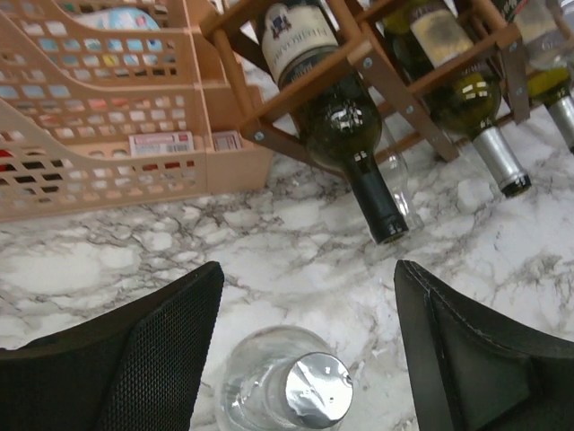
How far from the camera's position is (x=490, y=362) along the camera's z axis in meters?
0.064

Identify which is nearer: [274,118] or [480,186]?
[274,118]

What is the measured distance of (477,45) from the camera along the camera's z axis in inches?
13.19

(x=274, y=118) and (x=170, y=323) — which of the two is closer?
(x=170, y=323)

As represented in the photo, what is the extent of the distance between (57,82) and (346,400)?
0.371m

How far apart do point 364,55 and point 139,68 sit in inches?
12.33

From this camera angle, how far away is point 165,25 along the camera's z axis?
0.509 meters

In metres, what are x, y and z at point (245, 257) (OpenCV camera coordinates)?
(-0.045, 0.047, 0.439)

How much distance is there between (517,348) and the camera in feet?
0.204

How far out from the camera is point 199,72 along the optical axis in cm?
46.9

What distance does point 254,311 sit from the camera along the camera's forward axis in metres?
0.415

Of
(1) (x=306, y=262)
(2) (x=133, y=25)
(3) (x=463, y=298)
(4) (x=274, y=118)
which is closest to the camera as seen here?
(3) (x=463, y=298)

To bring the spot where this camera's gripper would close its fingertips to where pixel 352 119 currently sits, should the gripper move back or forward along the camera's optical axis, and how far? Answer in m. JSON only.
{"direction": "forward", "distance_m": 0.174}

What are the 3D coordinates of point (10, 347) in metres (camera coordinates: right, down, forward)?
(-0.245, 0.117, 0.368)

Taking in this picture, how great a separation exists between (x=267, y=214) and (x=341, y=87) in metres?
0.189

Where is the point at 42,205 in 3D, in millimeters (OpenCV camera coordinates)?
(-240, -10, 408)

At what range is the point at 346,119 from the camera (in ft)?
1.056

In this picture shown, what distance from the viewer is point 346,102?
323mm

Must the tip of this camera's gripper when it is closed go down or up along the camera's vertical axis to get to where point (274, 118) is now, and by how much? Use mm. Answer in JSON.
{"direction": "up", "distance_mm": 100}

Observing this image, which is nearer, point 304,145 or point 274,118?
point 274,118

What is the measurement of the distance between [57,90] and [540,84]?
1.707 feet

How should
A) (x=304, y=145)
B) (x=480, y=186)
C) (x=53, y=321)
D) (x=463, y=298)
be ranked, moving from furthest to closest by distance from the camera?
(x=480, y=186) → (x=53, y=321) → (x=304, y=145) → (x=463, y=298)

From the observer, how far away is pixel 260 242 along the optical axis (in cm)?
44.9

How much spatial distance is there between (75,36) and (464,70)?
15.65 inches

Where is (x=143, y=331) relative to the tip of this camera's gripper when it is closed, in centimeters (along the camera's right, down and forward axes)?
(-3.9, 0.4, -6.2)

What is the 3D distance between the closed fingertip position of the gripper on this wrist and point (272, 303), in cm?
28.4

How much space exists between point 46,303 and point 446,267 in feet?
1.441
